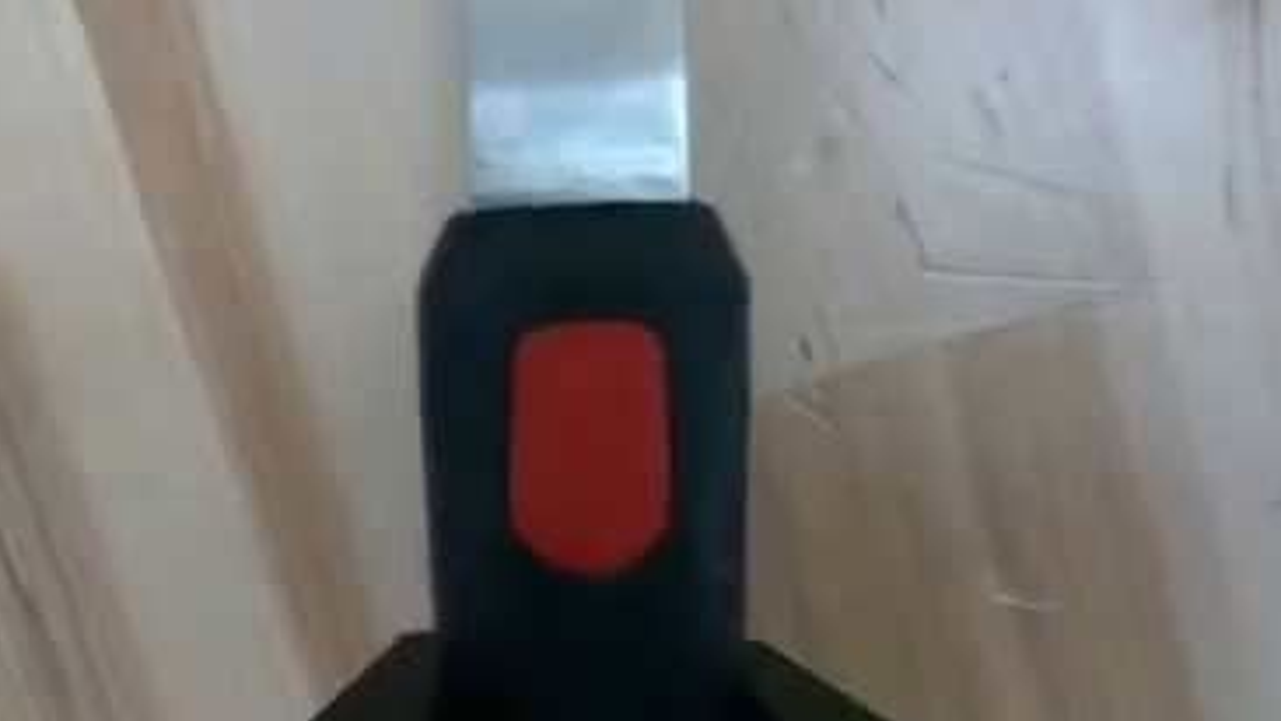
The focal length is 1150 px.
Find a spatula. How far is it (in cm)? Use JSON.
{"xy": [582, 523], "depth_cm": 8.8}
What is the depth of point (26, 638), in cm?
12.0
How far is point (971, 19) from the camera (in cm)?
9.9
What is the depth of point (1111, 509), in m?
0.104
